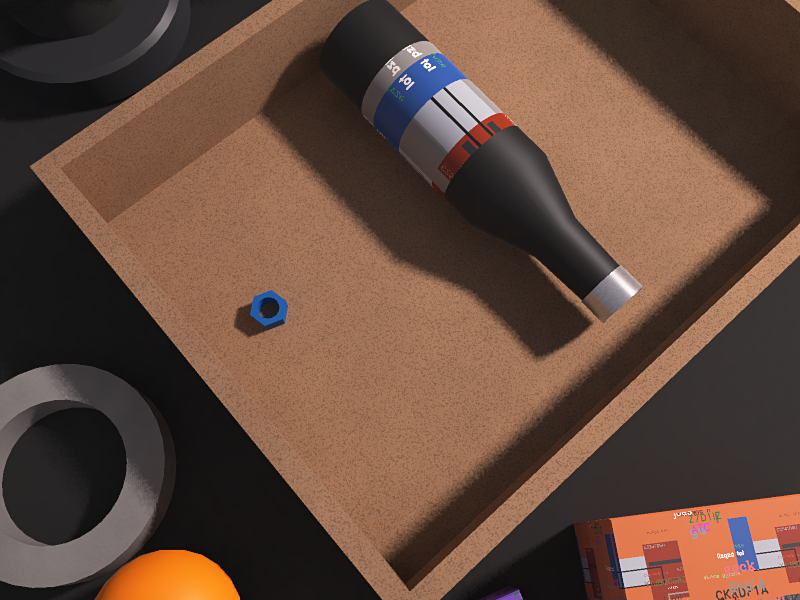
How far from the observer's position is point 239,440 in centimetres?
43.5

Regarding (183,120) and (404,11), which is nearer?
(183,120)

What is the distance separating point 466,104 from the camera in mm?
434

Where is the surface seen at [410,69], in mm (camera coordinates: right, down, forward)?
(6, -132, 439)

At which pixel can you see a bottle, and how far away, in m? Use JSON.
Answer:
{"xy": [467, 149], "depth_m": 0.427}

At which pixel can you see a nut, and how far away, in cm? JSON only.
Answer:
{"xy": [263, 301], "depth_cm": 45.2}

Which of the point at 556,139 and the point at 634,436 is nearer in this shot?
the point at 634,436

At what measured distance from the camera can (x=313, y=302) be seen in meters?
0.458

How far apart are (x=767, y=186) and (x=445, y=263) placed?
0.214m

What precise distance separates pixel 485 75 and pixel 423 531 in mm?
294

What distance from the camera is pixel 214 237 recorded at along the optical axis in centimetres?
46.9

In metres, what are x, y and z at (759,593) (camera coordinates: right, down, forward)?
(0.164, 0.134, 0.349)

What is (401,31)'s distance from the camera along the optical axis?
45.0cm

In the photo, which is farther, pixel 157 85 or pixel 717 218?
pixel 717 218

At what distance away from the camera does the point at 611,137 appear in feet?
1.630

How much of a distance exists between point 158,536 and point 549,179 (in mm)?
292

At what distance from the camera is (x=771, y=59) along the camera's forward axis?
48.0 centimetres

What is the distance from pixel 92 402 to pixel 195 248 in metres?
0.109

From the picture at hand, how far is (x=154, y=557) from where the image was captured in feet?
1.209
